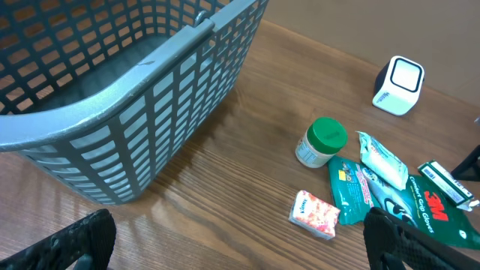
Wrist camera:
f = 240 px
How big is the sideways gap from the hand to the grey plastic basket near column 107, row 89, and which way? 3.1 in left
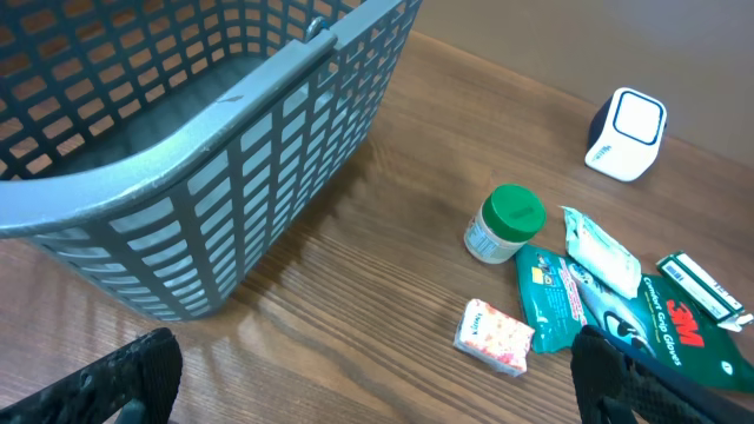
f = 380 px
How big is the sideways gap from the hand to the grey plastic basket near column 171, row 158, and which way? 3.0 in left
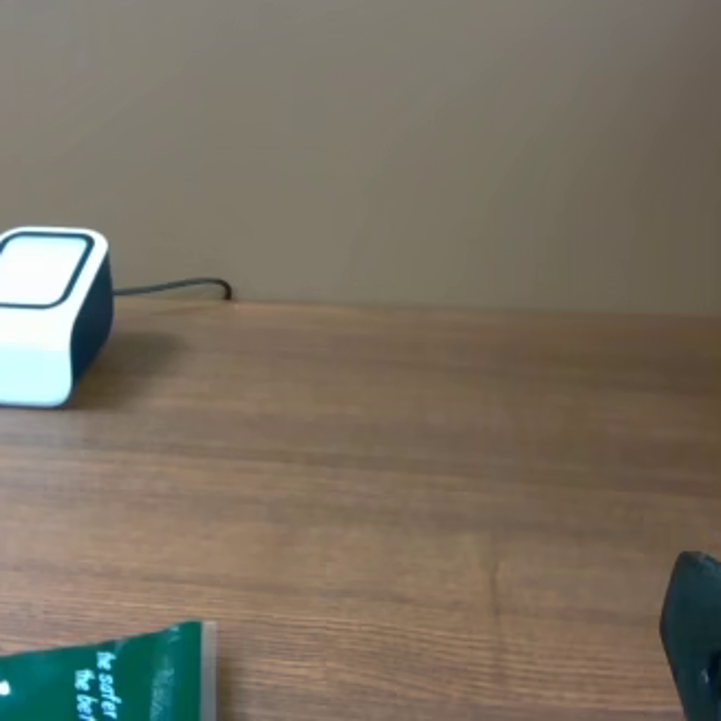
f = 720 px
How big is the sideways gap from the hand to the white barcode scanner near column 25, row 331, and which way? 7.5 in left
